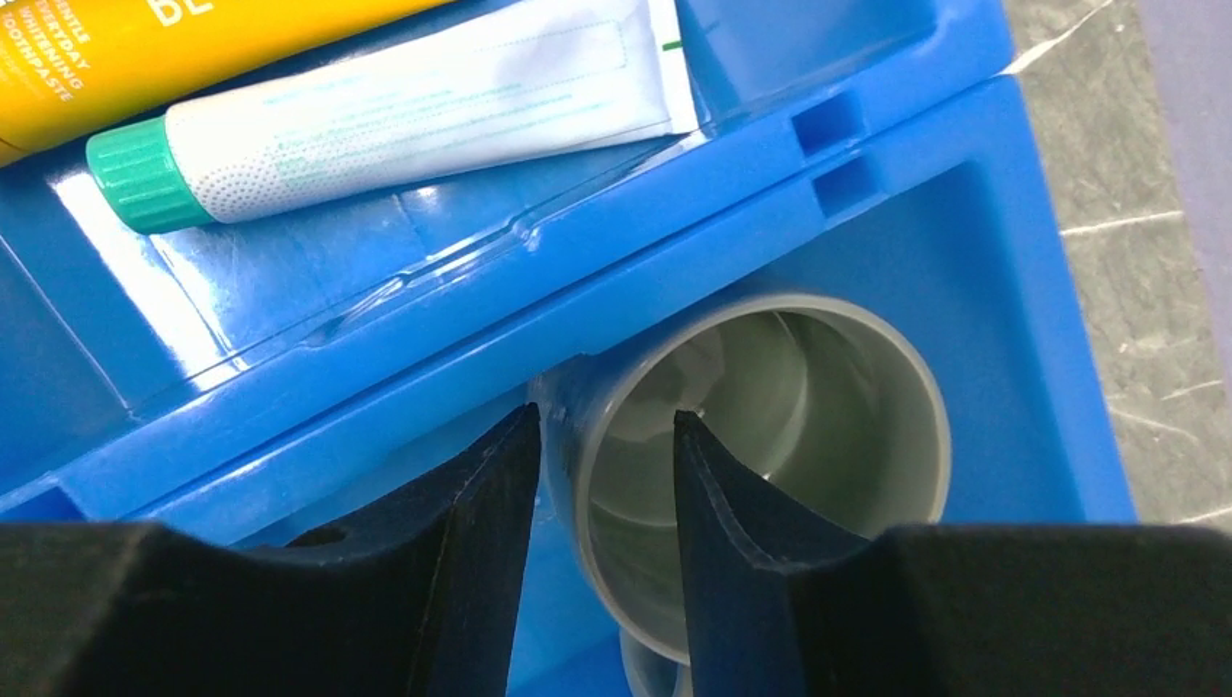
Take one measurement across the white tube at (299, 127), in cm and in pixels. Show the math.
Actual size ~ 15.9 cm
Opposite edges: (91, 169), (681, 52)
Size in pixels = sqrt((681 - 91)**2 + (169 - 52)**2) = 601 px
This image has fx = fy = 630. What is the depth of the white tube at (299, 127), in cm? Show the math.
Depth = focal length * actual size / size in pixels = 630 * 15.9 / 601 = 16.7 cm
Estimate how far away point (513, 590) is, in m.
0.12
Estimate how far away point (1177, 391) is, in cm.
27.1
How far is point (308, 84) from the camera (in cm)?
16.1
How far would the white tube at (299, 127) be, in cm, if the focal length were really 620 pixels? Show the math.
Depth = focal length * actual size / size in pixels = 620 * 15.9 / 601 = 16.4 cm
